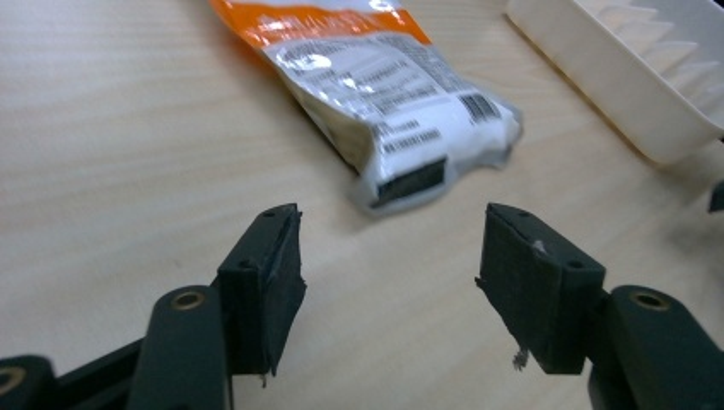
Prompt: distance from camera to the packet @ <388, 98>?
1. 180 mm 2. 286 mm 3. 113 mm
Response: 1

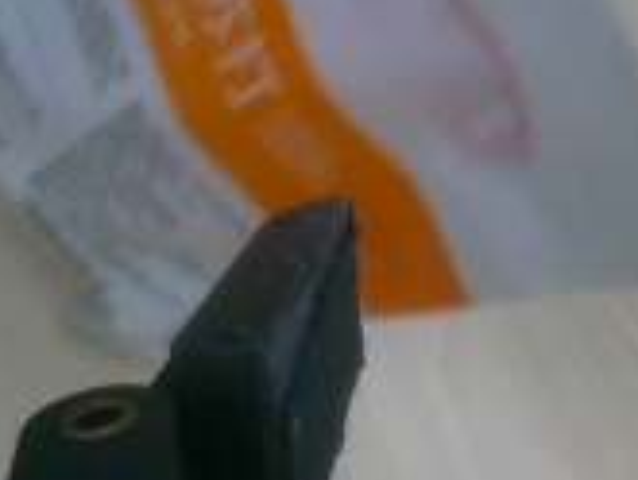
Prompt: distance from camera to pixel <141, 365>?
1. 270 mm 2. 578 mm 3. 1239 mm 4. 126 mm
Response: 1

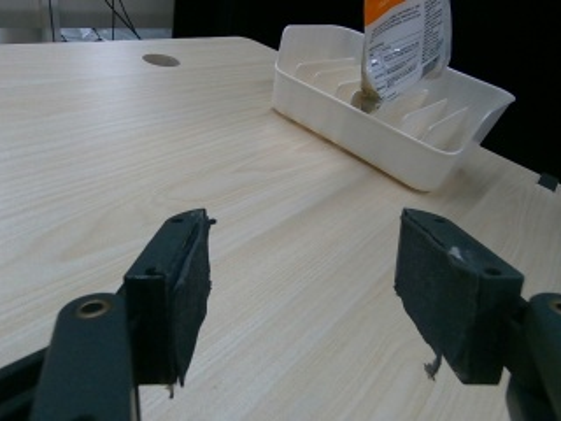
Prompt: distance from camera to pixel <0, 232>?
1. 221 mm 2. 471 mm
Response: 1

